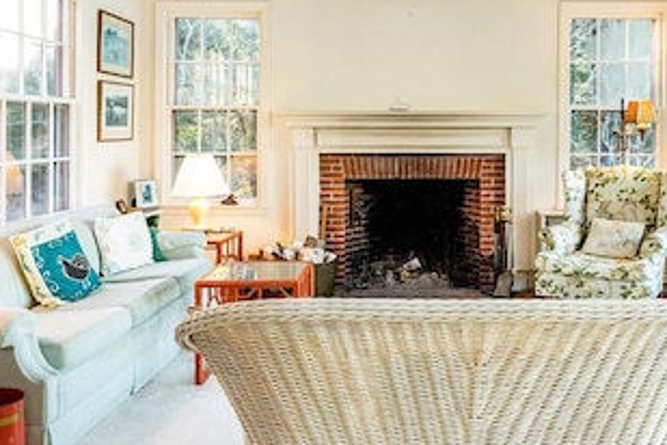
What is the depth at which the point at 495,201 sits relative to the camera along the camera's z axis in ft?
18.3

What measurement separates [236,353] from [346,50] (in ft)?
13.5

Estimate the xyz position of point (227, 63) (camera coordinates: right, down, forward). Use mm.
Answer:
(-826, -1270, 5791)

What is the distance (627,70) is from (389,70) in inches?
74.6

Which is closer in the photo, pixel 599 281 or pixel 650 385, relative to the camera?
pixel 650 385

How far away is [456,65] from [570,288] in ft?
6.75

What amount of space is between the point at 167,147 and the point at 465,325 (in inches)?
181

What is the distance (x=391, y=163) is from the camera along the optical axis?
5.63 metres

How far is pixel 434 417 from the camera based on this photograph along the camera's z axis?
1856 mm

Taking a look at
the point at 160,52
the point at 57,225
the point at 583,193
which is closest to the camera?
the point at 57,225

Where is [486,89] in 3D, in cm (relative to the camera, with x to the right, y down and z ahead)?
(121, -104, 552)

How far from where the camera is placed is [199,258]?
489cm

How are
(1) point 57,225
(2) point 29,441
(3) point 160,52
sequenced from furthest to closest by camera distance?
(3) point 160,52 → (1) point 57,225 → (2) point 29,441

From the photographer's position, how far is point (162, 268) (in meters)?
4.51

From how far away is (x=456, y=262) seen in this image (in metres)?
5.92

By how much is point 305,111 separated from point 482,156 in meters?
1.42

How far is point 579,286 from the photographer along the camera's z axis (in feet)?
14.2

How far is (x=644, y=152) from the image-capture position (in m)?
5.50

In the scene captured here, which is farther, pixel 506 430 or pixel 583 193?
pixel 583 193

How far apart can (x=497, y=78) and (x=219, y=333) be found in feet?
13.9

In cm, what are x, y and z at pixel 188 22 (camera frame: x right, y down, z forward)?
(-114, -160, 581)

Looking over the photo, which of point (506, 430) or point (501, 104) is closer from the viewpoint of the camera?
point (506, 430)

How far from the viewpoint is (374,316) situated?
67.4 inches
